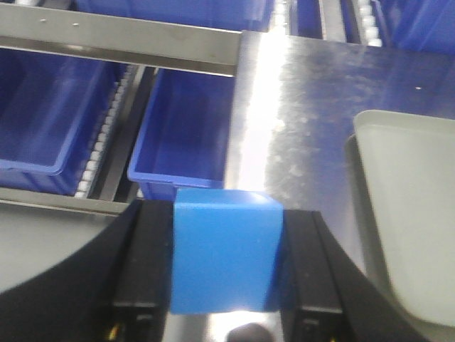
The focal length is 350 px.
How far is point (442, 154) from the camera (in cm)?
39.1
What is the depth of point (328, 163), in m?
0.38
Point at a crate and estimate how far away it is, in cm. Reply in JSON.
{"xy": [180, 147], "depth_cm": 107.0}
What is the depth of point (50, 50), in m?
0.65
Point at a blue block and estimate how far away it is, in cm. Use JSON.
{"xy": [226, 229], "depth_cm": 10.4}
